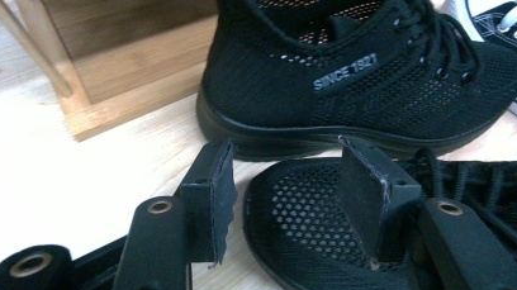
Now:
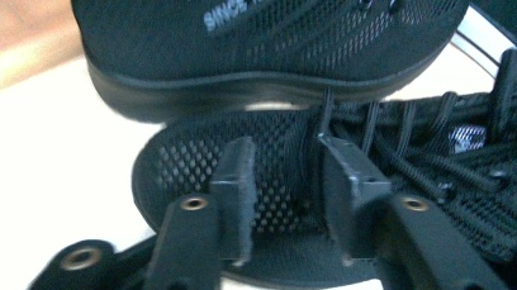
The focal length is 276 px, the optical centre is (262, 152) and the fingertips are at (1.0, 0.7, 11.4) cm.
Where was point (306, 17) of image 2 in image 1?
[393, 84]
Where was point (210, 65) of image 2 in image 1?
[309, 118]
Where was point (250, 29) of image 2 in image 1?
[347, 92]
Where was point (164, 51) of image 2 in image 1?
[274, 104]
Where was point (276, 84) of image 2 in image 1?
[356, 137]
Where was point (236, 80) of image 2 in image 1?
[325, 131]
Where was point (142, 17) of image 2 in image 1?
[266, 78]
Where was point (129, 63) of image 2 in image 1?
[243, 111]
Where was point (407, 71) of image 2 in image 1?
[469, 133]
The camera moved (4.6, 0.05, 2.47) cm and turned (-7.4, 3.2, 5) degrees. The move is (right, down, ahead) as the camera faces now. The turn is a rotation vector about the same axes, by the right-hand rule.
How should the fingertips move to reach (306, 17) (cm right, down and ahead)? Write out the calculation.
In image 1: (393, 84)
Lens distortion: small
Without the rotation = (393, 84) rotated by (7.4, -3.2, -5) degrees = (372, 36)
Shift in x = 372 − 306 = 66 px
Pixels from centre = 372 − 262 = 110 px
Depth = (focal length × move right − pixels from centre × move ahead) ÷ shift = (276 × 4.6 − 110 × 2.47) ÷ 66 = (1269.6 − 271.7) ÷ 66 = 997.9 ÷ 66 = 15.1 cm
Right of the camera = (x − centre x) × depth ÷ focal length = (306 − 262) × 15.1 ÷ 276 = 2.4 cm
Down from the camera = (y − centre y) × depth ÷ focal length = (17 − 152) × 15.1 ÷ 276 = -7.4 cm
Offset = (right, down, depth) − fingertips = (2.4, -7.4, 15.1) − (1.0, 0.7, 11.4) = (1.4, -8.1, 3.7) cm
Would closing now pinch that exact spot? no
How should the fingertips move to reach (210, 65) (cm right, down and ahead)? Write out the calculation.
In image 1: (309, 118)
Lens distortion: small
Without the rotation = (309, 118) rotated by (7.4, -3.2, -5) degrees = (290, 78)
Shift in x = 290 − 210 = 80 px
Pixels from centre = 290 − 262 = 28 px
Depth = (focal length × move right − pixels from centre × move ahead) ÷ shift = (276 × 4.6 − 28 × 2.47) ÷ 80 = (1269.6 − 69.16) ÷ 80 = 1200.44 ÷ 80 = 15.0 cm
Right of the camera = (x − centre x) × depth ÷ focal length = (210 − 262) × 15.0 ÷ 276 = -2.8 cm
Down from the camera = (y − centre y) × depth ÷ focal length = (65 − 152) × 15.0 ÷ 276 = -4.7 cm
Offset = (right, down, depth) − fingertips = (-2.8, -4.7, 15.0) − (1.0, 0.7, 11.4) = (-3.8, -5.4, 3.6) cm
Would closing now pinch that exact spot? no
